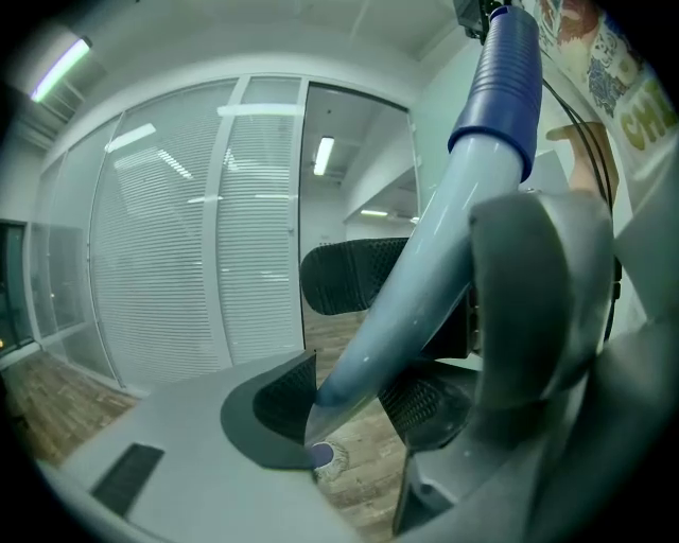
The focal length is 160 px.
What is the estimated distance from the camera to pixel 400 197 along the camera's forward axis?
478.6cm

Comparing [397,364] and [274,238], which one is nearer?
[397,364]

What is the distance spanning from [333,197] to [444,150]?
403.6cm

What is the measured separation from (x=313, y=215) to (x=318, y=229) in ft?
1.375

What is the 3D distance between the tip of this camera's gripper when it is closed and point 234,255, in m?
0.900

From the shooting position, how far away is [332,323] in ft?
8.399

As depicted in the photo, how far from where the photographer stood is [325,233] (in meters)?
4.494

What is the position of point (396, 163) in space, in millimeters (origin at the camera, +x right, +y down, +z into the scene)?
(783, -1605, 2062)

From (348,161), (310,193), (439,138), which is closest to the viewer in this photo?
(439,138)

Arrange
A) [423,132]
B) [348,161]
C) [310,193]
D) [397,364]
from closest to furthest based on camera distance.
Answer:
1. [397,364]
2. [423,132]
3. [348,161]
4. [310,193]

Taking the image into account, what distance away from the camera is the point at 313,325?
2.491 meters

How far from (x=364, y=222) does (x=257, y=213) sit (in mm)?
4712

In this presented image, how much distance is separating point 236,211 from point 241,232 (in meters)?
0.125

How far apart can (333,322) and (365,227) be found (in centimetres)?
360.7

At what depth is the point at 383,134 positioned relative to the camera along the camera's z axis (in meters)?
2.232

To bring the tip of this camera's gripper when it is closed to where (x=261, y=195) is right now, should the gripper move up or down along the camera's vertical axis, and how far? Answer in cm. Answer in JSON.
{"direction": "up", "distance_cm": 47.5}

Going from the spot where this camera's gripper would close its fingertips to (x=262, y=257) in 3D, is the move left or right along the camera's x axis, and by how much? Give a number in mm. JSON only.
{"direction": "left", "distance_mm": 449}

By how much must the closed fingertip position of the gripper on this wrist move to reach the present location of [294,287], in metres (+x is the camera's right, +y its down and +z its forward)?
(-0.285, 0.040, 0.768)

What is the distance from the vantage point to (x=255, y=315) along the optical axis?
32.41 inches

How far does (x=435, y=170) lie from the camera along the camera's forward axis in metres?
0.928

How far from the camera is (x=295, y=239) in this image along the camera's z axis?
0.860 meters

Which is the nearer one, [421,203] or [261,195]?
[261,195]

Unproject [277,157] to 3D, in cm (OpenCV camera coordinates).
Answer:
(-38.9, -67.1, 78.7)

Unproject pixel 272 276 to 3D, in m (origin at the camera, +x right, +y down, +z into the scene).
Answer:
(-0.393, 0.027, 0.838)

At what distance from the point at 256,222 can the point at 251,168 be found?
33.0 centimetres

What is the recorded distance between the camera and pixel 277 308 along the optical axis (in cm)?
85.8
